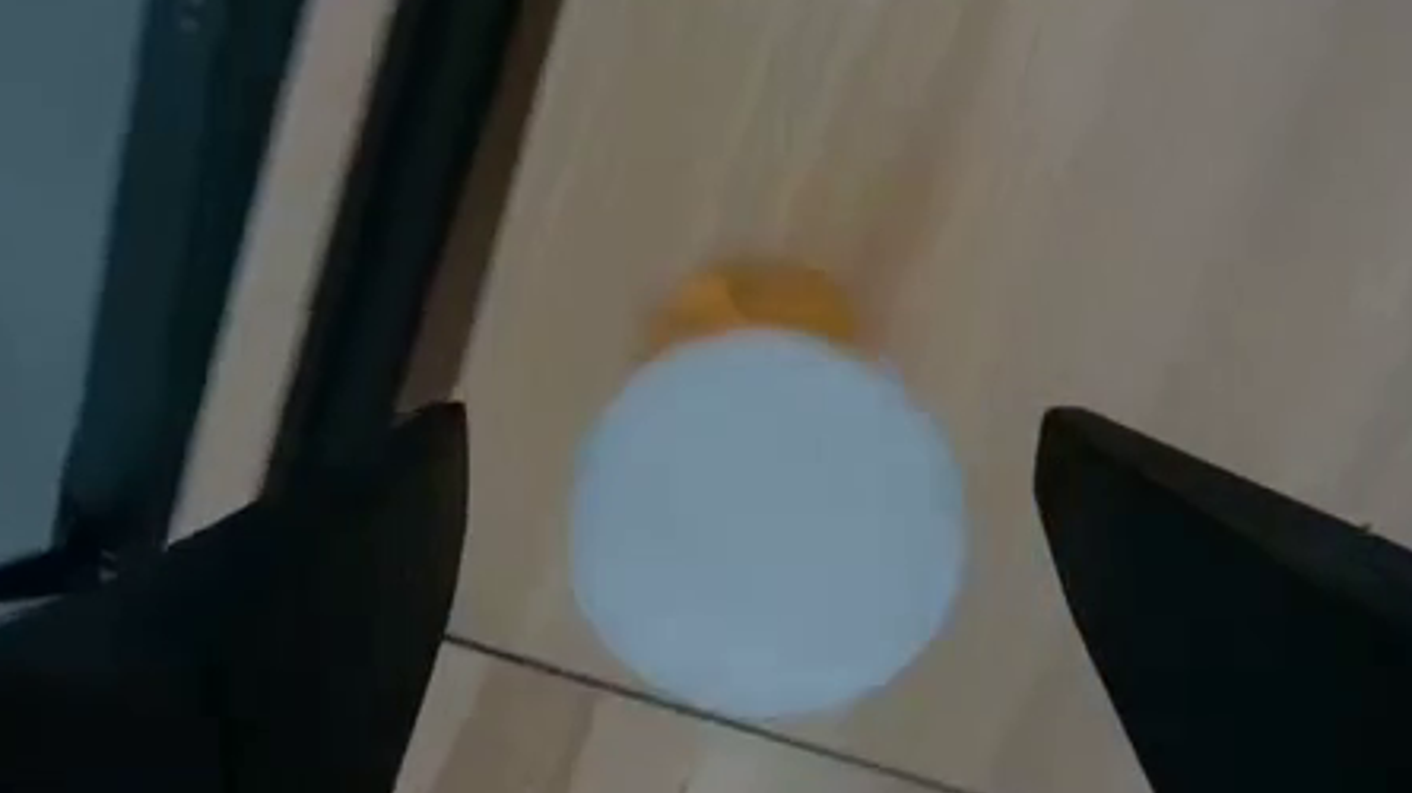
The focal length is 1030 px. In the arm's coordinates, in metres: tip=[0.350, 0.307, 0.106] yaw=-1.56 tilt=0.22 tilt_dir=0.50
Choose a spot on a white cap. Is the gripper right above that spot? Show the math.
White cap: pixel (766, 521)
Going straight down, the gripper lands at: (779, 447)
Gap right in the image ≈ -0.001 m
Gap up in the image ≈ -0.009 m
Image right, in the arm's axes = (cos(yaw), sin(yaw)) = (cos(-1.56), sin(-1.56)) = (0.011, -1.000)
Image up, in the arm's axes = (-sin(yaw), cos(yaw)) = (1.000, 0.011)
Move = gap right × image right + gap up × image up = -0.001 × (0.011, -1.000) + (-0.009) × (1.000, 0.011) = (-0.009, 0.001) m
Goal = tip + move = (0.350, 0.307) + (-0.009, 0.001) = (0.341, 0.308) m
Length of the move = √((-0.009)² + 0.001²) = 0.009 m
Lined up (within 0.02 m)? 0.009 < 0.02, so yes
